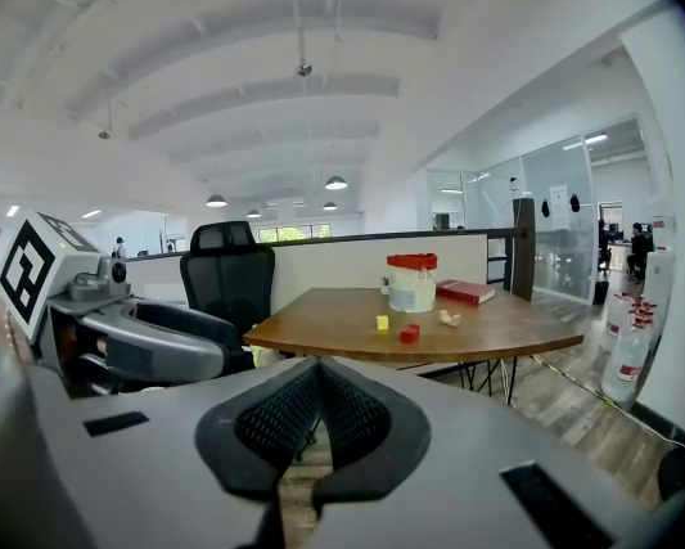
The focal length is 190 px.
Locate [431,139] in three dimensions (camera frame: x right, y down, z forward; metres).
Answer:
(1.317, -1.893, 2.314)

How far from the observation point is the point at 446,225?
2692 mm

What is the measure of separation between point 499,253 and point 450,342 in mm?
1417

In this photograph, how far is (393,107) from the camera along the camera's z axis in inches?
116.26

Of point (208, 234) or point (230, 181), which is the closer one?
point (208, 234)

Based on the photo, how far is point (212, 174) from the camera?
13.670 feet

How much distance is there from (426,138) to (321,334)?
124.05 inches

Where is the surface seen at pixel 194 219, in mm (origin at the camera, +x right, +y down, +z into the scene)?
(-4129, -1515, 4398)

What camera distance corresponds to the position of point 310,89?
96.24 inches

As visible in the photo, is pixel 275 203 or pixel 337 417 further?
pixel 275 203

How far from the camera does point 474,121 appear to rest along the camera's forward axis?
149.6 centimetres

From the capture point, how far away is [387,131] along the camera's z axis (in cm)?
351.4

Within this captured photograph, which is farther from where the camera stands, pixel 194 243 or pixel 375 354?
pixel 194 243

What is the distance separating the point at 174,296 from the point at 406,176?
13.044ft

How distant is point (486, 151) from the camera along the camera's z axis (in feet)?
10.228

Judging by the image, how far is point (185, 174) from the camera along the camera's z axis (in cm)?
379.0

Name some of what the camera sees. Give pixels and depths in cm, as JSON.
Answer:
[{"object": "container", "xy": [413, 284], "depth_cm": 65.8}, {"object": "yellow block", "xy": [382, 322], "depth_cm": 57.7}]

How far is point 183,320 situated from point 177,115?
451.0 centimetres
